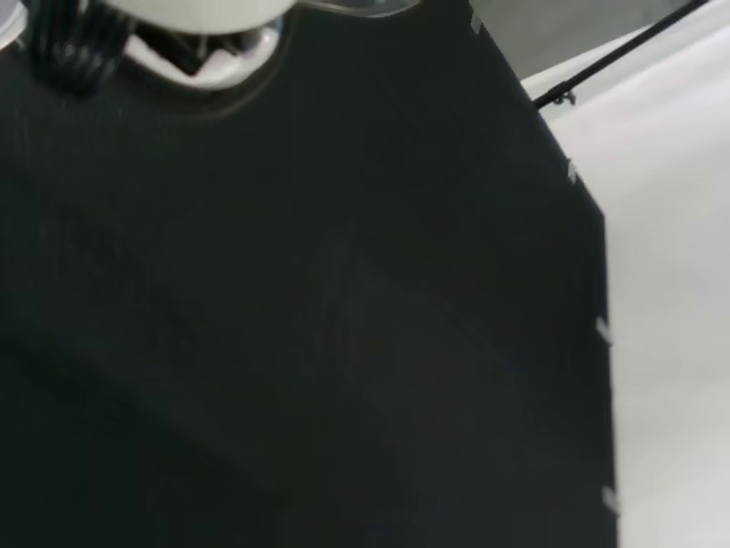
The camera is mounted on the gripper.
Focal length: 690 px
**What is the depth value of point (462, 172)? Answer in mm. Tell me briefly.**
In camera coordinates, point (462, 172) has a depth of 781 millimeters.

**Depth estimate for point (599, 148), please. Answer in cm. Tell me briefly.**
Point (599, 148) has a depth from the camera of 126.9 centimeters.

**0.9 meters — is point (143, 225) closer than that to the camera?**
yep

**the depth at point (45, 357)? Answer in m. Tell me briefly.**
The camera is separated from point (45, 357) by 0.341 meters.

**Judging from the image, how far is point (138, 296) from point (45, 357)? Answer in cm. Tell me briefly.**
The distance of point (138, 296) from point (45, 357) is about 6.6 centimeters.

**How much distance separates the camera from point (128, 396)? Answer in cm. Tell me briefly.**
The range from the camera to point (128, 396) is 37.0 centimeters.

